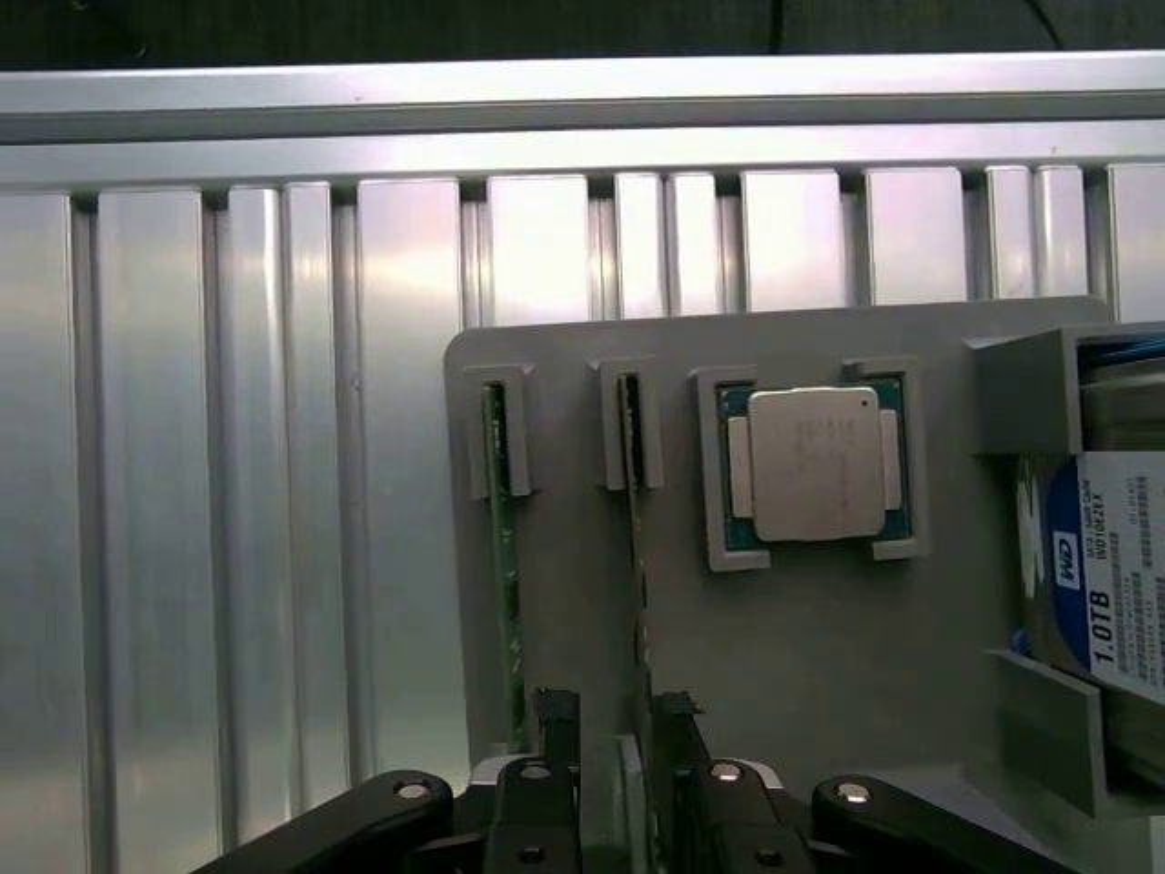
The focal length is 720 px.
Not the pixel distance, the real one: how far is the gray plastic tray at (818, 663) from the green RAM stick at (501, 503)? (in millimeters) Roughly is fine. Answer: 107 mm.
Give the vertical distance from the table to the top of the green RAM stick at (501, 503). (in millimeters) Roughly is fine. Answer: 31 mm.
